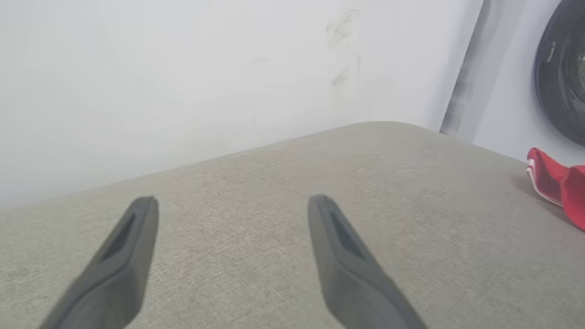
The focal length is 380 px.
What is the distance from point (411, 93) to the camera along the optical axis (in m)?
0.96

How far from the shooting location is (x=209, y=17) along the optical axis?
530 millimetres

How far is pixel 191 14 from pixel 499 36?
79.0cm

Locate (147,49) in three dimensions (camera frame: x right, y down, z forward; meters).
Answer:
(-0.188, -0.151, 0.484)

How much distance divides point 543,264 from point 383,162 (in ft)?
0.59

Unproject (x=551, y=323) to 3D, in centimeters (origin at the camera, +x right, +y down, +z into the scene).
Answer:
(16.1, 9.9, 24.7)

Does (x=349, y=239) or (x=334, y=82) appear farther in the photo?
(x=334, y=82)

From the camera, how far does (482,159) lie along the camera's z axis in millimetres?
485

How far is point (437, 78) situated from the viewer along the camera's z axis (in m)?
1.01

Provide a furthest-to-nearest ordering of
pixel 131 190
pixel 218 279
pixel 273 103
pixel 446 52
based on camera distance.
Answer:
1. pixel 446 52
2. pixel 273 103
3. pixel 131 190
4. pixel 218 279

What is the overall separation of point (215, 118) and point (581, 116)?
2.840 ft

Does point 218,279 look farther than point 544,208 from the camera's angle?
No

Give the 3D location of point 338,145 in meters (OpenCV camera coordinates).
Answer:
(0.054, -0.023, 0.475)

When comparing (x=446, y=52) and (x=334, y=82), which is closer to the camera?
(x=334, y=82)

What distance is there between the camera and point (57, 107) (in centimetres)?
42.9

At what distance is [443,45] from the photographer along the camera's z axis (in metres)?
0.97

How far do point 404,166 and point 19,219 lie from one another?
14.92 inches

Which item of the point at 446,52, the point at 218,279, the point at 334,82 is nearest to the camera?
the point at 218,279

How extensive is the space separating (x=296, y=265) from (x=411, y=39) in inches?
29.48

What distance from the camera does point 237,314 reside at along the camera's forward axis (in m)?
0.21

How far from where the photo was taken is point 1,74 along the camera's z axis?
377 mm

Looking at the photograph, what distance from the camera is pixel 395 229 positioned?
315 millimetres

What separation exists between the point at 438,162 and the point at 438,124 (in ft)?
2.26
